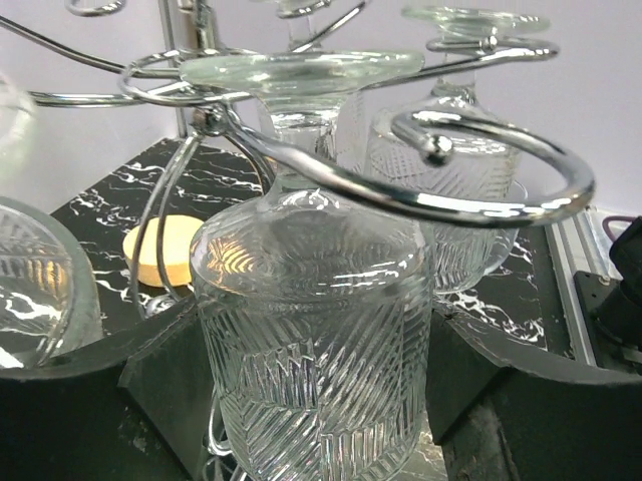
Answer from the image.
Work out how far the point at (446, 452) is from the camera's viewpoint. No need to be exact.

11 cm

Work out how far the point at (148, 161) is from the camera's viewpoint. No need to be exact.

72 cm

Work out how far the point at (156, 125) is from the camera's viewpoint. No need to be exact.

77 cm

